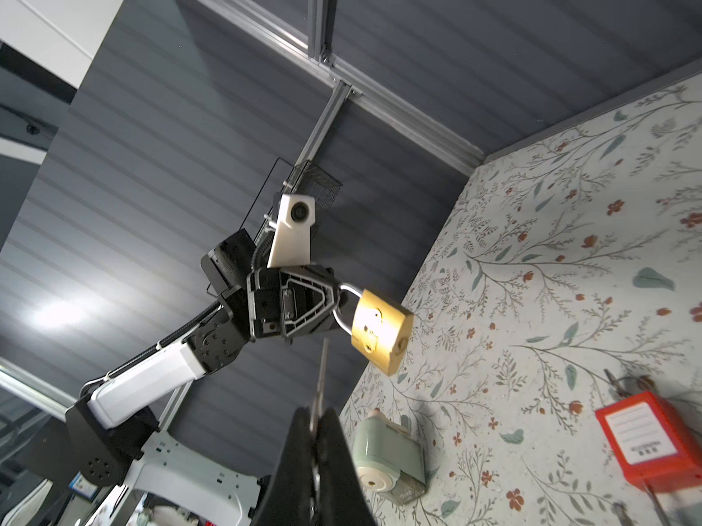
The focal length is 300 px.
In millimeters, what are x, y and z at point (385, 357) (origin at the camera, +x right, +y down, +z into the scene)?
(22, 61, 212)

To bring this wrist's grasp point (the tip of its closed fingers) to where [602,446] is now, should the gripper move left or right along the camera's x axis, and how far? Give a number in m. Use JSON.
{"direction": "right", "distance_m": 0.203}

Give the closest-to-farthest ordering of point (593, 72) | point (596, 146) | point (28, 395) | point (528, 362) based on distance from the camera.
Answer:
point (528, 362)
point (596, 146)
point (593, 72)
point (28, 395)

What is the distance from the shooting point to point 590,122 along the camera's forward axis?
1.476 ft

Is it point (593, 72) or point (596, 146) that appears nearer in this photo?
point (596, 146)

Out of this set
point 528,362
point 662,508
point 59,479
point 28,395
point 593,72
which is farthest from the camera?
point 59,479

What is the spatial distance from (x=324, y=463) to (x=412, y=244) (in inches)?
29.23

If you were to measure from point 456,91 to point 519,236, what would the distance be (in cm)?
32.0

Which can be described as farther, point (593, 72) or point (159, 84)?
point (159, 84)

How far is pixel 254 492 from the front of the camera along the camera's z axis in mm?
462

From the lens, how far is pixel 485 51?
0.494 m

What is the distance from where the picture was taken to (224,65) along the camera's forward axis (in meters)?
0.686

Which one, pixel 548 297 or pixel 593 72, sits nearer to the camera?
pixel 548 297

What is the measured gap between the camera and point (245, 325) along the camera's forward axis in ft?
1.206

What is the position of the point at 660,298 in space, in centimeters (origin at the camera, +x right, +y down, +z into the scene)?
(24.5, 2.6, 26.9)

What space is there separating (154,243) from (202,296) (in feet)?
0.559

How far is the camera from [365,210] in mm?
766

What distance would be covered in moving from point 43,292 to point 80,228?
0.181m

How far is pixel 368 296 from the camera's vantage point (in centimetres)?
22.1

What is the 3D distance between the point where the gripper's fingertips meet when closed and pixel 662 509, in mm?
255

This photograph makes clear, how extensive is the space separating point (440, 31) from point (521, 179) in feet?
0.872

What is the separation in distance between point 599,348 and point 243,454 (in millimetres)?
811

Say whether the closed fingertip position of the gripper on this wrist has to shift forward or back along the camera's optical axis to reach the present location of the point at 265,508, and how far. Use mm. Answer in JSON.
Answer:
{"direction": "back", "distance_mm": 35}

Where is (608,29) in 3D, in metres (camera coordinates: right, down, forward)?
(0.306, -0.264, 0.389)

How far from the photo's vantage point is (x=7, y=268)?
2.091 feet

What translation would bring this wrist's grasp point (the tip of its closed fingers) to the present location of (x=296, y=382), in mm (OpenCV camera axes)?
(-138, 248, 682)

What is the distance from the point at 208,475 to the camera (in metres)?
0.442
